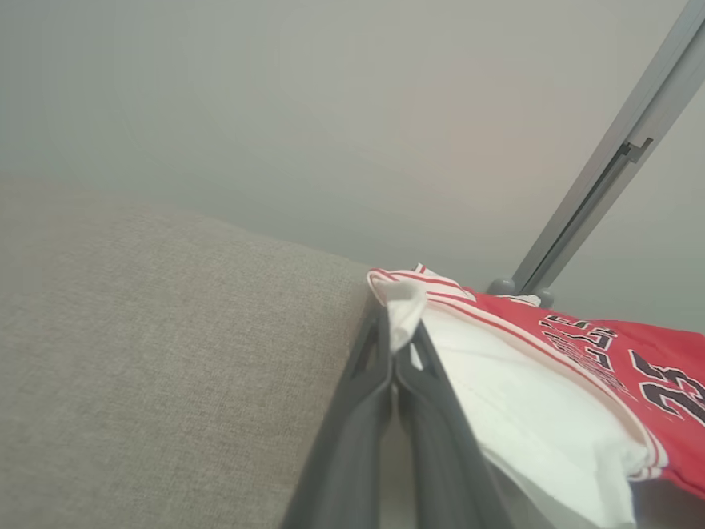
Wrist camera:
For this image, is the surface at <229, 489> less than 30 cm away from the camera? Return a boolean.

True

Who's closer to the camera, the surface at <664, 7> or the surface at <53, 170>?

The surface at <664, 7> is the nearer one.

What depth would a depth sensor at the camera report for the surface at <279, 66> in centimetres?

Looks like 49.9 cm.

What's the depth of the surface at <466, 38> in this frame in centimetres?

It's about 44.8 cm away.

